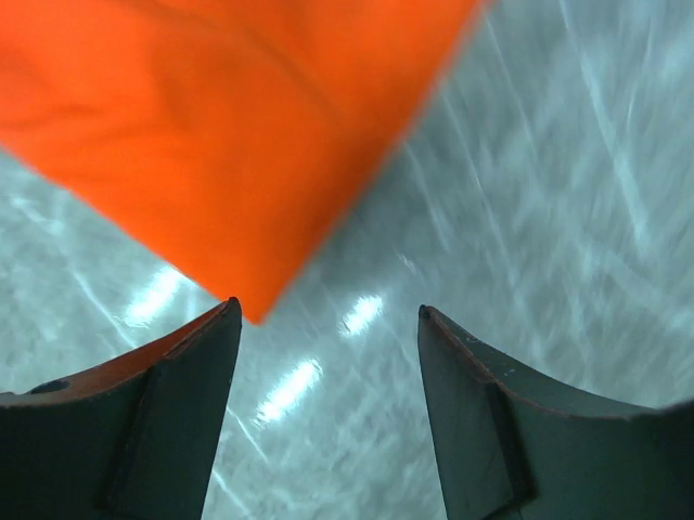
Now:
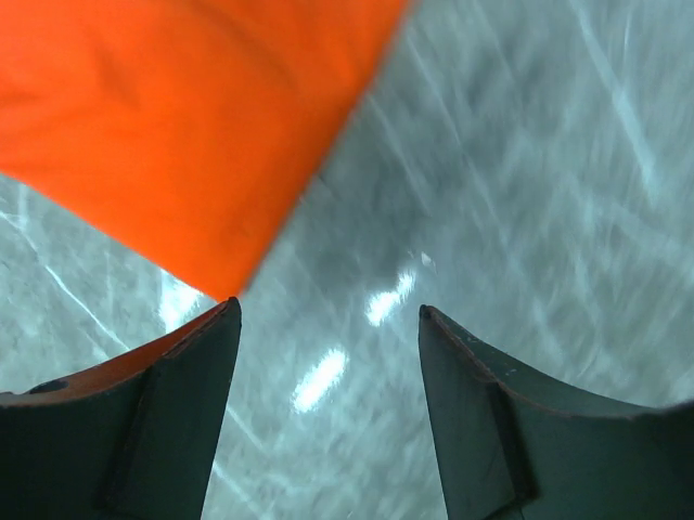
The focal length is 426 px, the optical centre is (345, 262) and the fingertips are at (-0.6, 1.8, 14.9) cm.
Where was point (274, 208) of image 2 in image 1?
[307, 235]
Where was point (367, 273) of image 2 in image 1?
[385, 302]
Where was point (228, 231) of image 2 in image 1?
[260, 252]
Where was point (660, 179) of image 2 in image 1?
[651, 235]
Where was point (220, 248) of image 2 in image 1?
[249, 264]
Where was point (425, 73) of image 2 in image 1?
[455, 124]
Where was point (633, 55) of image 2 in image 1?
[635, 127]
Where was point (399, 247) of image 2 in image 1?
[417, 279]
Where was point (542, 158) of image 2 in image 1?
[551, 209]
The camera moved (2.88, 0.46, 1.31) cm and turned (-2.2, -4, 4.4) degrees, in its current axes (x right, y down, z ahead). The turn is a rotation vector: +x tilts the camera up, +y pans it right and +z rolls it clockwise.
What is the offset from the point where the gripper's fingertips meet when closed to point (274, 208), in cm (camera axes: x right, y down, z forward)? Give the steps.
Match in image 1: (307, 235)
Lens distortion: small
Corrected for the turn = (307, 235) rotated by (2.2, 4, -4.4) degrees = (334, 221)
Parallax in x = 334 − 274 = 60 px
Pixels from centre = 334 − 345 = -11 px
Depth = (focal length × move right − pixels from centre × move ahead) / parallax = (426 × 2.88 − (-11) × 1.31) / 60 = (1226.88 − (-14.41)) / 60 = 1241.29 / 60 = 20.7 cm
Right of the camera = (x − centre x) × depth / focal length = (274 − 345) × 20.7 / 426 = -3.5 cm
Down from the camera = (y − centre y) × depth / focal length = (208 − 262) × 20.7 / 426 = -2.6 cm
From the fingertips = (right, down, depth) − fingertips = (-3.5, -2.6, 20.7) − (-0.6, 1.8, 14.9) = (-2.9, -4.4, 5.8) cm
Is that point where the fingertips would close? no
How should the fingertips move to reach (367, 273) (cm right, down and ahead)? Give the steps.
Match in image 1: (385, 302)
Lens distortion: small
Corrected for the turn = (385, 302) rotated by (2.2, 4, -4.4) degrees = (417, 282)
Parallax in x = 417 − 367 = 50 px
Pixels from centre = 417 − 345 = 72 px
Depth = (focal length × move right − pixels from centre × move ahead) / parallax = (426 × 2.88 − 72 × 1.31) / 50 = (1226.88 − 94.32) / 50 = 1132.56 / 50 = 22.7 cm
Right of the camera = (x − centre x) × depth / focal length = (367 − 345) × 22.7 / 426 = 1.2 cm
Down from the camera = (y − centre y) × depth / focal length = (273 − 262) × 22.7 / 426 = 0.6 cm
From the fingertips = (right, down, depth) − fingertips = (1.2, 0.6, 22.7) − (-0.6, 1.8, 14.9) = (1.8, -1.2, 7.8) cm
Is that point where the fingertips would close? no
